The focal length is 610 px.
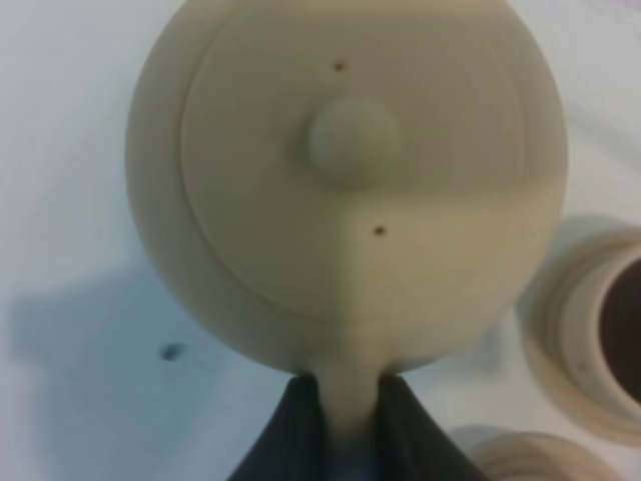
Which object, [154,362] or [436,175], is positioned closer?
[436,175]

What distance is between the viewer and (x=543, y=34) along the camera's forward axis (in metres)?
0.23

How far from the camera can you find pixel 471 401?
21.8 centimetres

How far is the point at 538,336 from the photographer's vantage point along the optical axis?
21.9cm

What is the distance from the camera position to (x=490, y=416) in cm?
21.7

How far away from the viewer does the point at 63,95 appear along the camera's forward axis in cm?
24.9

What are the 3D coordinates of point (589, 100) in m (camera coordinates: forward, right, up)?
(0.228, 0.099, 0.051)

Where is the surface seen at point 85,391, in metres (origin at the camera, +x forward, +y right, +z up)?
(0.236, -0.090, -0.058)

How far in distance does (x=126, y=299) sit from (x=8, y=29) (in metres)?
0.12

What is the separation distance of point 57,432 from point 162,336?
0.05 metres

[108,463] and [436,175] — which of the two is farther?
[108,463]

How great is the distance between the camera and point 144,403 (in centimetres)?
23.3

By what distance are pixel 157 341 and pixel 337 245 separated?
0.14m

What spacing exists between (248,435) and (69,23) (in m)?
0.18

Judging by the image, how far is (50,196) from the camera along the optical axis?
24.5 cm

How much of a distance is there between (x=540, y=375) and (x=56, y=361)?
0.594 feet

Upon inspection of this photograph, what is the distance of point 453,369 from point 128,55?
17.7cm

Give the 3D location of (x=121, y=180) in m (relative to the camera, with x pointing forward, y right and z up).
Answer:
(0.245, -0.080, 0.023)

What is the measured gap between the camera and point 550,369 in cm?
21.6

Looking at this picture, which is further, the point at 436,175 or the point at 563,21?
the point at 563,21

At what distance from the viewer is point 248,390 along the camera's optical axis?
0.23 metres
